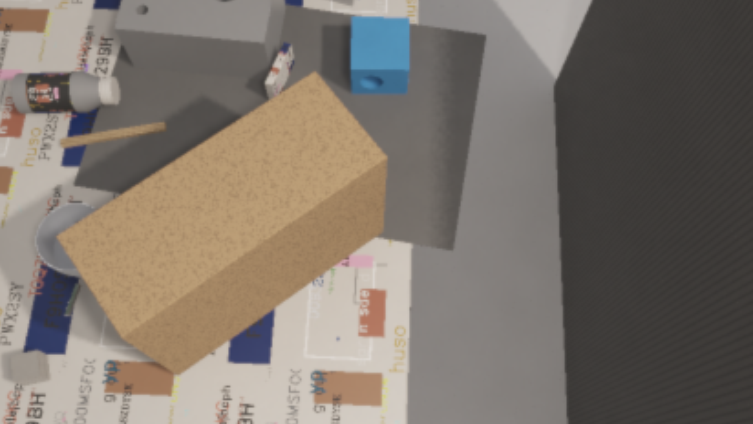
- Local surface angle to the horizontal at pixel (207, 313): 90 deg
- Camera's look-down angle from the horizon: 68 deg
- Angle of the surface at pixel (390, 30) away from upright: 90 deg
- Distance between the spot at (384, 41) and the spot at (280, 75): 12 centimeters
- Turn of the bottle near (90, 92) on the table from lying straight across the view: 2 deg
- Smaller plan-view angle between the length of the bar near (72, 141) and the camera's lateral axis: 11 deg
